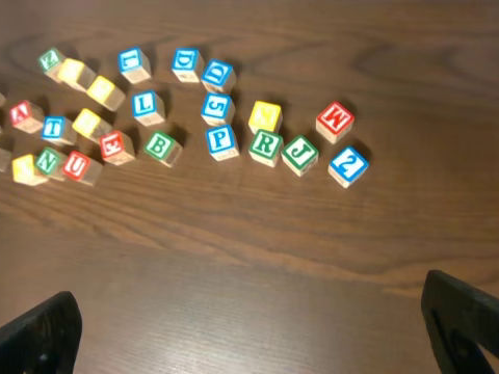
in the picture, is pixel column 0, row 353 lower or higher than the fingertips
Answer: Lower
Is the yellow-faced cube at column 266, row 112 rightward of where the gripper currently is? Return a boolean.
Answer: True
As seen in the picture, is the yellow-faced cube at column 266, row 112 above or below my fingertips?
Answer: Above
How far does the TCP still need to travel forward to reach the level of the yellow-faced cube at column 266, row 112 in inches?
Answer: ~12.2 inches
